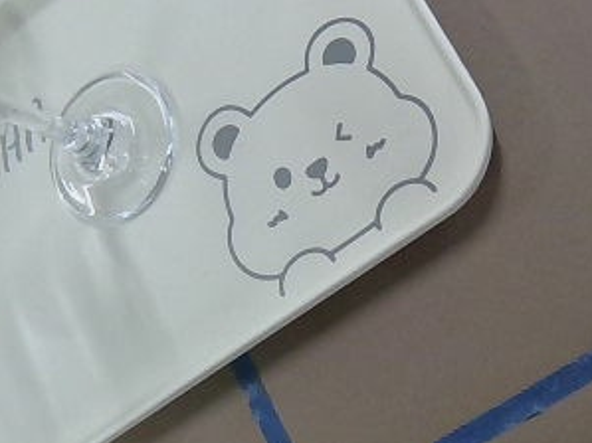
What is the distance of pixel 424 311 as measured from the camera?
13.65 inches

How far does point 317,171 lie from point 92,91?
0.13 m

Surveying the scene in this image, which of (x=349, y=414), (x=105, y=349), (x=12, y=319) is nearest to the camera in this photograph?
(x=349, y=414)

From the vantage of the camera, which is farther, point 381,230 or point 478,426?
point 381,230

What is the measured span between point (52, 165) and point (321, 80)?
14.4cm

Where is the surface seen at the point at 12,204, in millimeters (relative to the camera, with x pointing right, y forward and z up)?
(-136, 462, 7)

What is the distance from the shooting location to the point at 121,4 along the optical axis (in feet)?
1.47

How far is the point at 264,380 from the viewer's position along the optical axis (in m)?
0.38

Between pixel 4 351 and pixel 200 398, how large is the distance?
0.12 meters

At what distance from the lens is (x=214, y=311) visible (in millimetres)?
392

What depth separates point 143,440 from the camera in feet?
1.32

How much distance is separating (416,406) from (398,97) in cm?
12.2

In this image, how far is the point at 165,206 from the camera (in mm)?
416

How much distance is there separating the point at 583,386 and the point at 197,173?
191mm

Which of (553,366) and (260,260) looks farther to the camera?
(260,260)

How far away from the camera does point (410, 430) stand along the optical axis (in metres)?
0.34

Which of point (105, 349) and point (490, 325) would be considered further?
point (105, 349)

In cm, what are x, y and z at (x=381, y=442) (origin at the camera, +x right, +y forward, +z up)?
(3.3, 34.5, -8.5)

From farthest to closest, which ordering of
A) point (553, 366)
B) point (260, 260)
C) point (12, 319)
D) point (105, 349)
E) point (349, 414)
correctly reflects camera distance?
point (12, 319), point (105, 349), point (260, 260), point (349, 414), point (553, 366)

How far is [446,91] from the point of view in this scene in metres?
0.36

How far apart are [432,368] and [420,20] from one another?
137 millimetres

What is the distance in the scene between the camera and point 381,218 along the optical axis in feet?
1.18

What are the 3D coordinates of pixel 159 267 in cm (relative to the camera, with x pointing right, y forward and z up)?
(-6.0, 41.1, -2.1)
